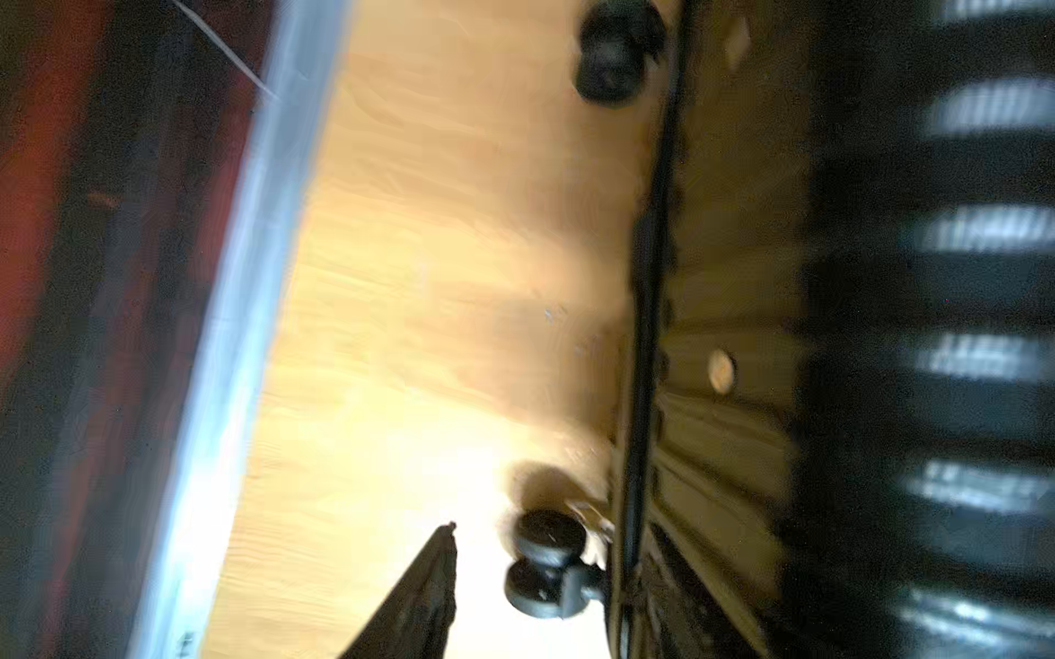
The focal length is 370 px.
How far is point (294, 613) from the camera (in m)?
0.261
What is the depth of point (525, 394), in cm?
27.4
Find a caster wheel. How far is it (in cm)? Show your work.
Position in the image: (547, 536)
Endpoints: (515, 528), (583, 550)
Span in pixels = √((583 - 515)² + (550 - 528)²) = 71 px
True span ≈ 4.6 cm
Distance = focal length × true span / span in pixels = 370 × 4.6 / 71 = 24.0 cm
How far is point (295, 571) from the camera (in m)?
0.262
